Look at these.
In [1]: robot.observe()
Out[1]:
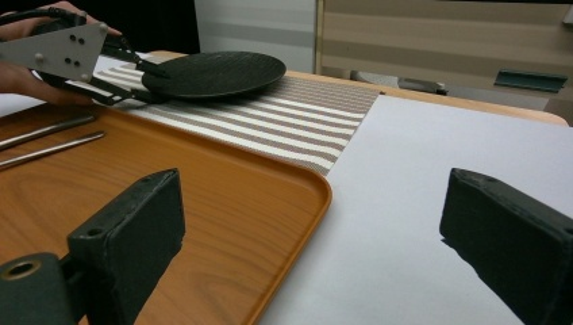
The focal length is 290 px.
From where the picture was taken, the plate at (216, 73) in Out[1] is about 46.3 cm away.
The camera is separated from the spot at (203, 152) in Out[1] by 28.5 cm.
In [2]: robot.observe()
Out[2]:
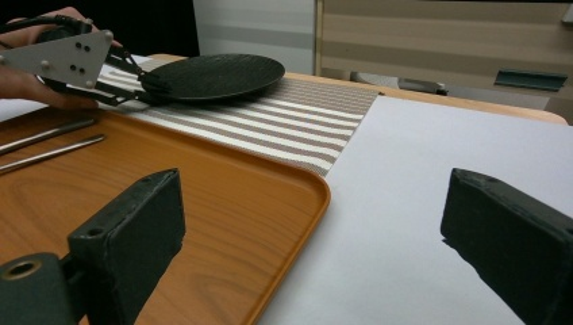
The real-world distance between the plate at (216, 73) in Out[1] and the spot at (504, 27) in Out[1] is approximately 120.6 cm.
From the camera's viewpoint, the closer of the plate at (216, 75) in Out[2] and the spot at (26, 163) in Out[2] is the spot at (26, 163) in Out[2].
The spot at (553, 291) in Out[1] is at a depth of 6.1 cm.
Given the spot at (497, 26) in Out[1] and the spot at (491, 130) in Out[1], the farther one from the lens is the spot at (497, 26) in Out[1].
